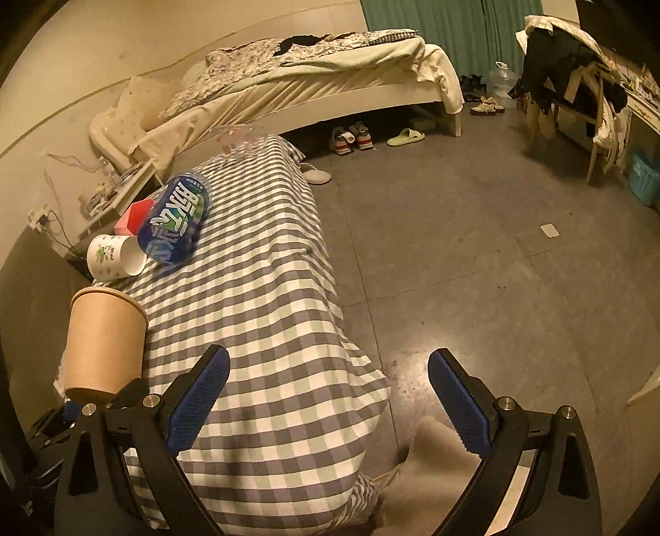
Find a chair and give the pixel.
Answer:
[577,95]

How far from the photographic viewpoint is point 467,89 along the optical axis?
1885mm

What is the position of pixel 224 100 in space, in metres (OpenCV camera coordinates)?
(-0.552, -0.923, 1.011)

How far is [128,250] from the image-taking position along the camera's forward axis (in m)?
0.251

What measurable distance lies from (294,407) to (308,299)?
0.256 ft

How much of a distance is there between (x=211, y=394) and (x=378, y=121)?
1.710m

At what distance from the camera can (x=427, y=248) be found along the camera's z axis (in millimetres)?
824

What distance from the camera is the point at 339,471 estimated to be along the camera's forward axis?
4.28 inches

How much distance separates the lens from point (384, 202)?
101.9 cm

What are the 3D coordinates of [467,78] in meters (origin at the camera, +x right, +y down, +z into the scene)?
(1.529, -2.206, 1.855)

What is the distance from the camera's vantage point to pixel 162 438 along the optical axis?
5.0cm

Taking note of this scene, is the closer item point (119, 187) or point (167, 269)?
point (167, 269)

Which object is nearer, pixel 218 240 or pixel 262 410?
pixel 262 410

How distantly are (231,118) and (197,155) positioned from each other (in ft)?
0.953

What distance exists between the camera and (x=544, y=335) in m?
0.531

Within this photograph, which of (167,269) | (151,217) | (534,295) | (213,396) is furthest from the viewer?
(534,295)

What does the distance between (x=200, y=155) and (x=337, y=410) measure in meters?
1.498

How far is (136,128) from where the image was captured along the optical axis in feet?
3.692
